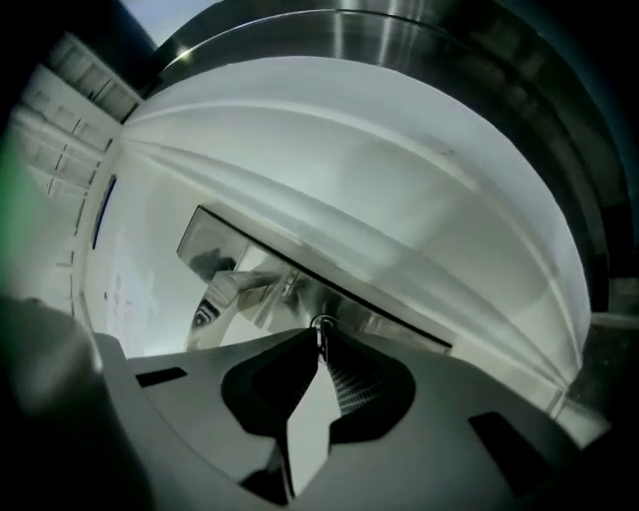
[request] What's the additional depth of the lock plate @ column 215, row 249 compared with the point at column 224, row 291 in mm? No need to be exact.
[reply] 67 mm
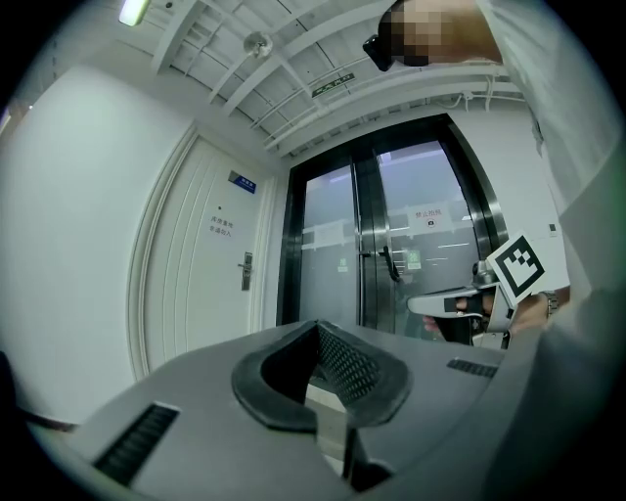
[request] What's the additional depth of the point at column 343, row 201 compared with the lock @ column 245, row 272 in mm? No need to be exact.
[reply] 185 mm
